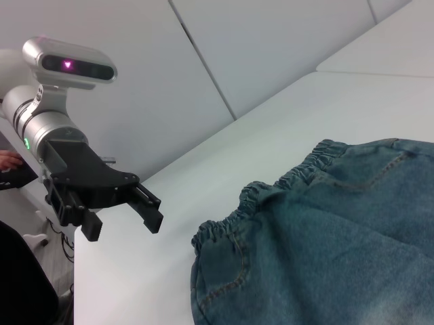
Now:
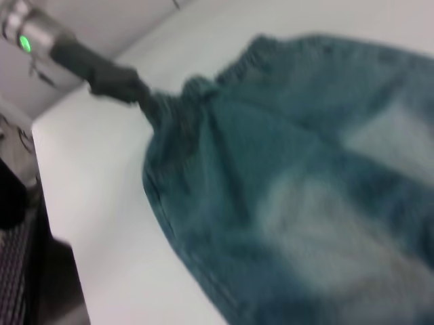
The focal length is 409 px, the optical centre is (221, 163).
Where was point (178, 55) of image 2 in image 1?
[234, 161]
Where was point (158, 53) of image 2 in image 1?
[212, 158]
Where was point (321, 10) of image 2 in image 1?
[395, 117]
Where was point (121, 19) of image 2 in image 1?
[177, 127]
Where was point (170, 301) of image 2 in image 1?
out of view
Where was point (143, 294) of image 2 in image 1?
out of view
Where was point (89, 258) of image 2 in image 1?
out of view
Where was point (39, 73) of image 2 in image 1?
hidden
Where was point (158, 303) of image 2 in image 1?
out of view
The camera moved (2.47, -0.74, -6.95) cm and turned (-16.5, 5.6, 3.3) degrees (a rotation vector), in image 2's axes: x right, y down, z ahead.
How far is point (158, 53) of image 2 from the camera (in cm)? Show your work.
Same point in image 1: (212, 158)
Lens distortion: small
With the camera's turn undone = (212, 158) rotated by (16.5, -5.6, -3.3) degrees = (166, 38)
Shift in y = 38 − 53 = -15 px
Pixels from centre = 38 − 163 = -125 px
Depth = (focal length × move down − pixels from centre × move ahead) / shift = (409 × (-0.74) − (-125) × (-6.95)) / (-15) = (-302.66 − 868.75) / (-15) = -1171.41 / (-15) = 78.1 cm
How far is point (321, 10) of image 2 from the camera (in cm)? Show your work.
Same point in image 1: (395, 117)
Lens distortion: small
With the camera's turn undone = (395, 117) rotated by (16.5, -5.6, -3.3) degrees = (355, -15)
Shift in x = 355 − 321 = 34 px
Pixels from centre = 355 − 221 = 134 px
Depth = (focal length × move right − pixels from centre × move ahead) / shift = (409 × 2.47 − 134 × (-6.95)) / 34 = (1010.23 − (-931.3)) / 34 = 1941.53 / 34 = 57.1 cm
